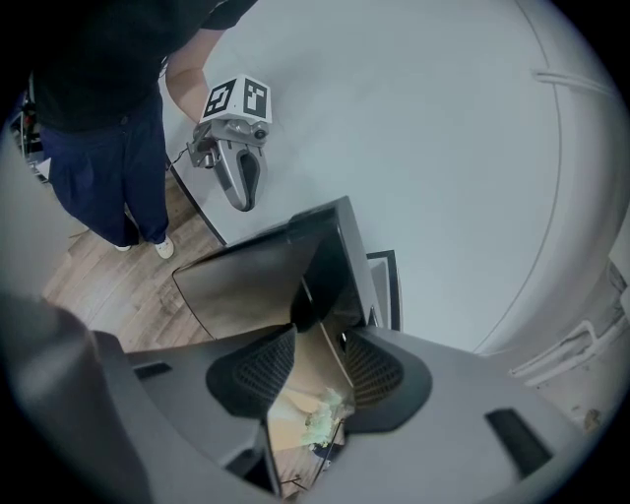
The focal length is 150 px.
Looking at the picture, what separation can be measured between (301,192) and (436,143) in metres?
0.580

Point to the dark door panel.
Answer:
(247, 281)

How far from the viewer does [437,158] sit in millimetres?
397

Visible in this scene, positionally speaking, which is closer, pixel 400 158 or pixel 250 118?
pixel 250 118

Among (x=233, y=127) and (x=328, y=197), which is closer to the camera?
(x=233, y=127)

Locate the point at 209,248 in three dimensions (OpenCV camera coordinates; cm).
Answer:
(-84.2, -2.0, 101.7)

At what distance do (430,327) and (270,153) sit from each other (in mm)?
1733

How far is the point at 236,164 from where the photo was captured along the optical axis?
182 mm

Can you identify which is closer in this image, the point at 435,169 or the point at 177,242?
the point at 435,169

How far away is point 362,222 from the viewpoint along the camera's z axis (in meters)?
0.668

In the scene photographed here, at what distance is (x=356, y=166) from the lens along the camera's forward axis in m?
0.522

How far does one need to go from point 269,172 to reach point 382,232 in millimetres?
607

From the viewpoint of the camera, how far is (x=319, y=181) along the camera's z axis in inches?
23.85

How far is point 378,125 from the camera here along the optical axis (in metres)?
0.402

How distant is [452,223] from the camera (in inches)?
20.39

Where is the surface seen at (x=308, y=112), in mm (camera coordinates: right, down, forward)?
(-30, -515, 435)

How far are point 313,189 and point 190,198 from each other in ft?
3.175

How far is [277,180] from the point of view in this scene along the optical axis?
654 mm
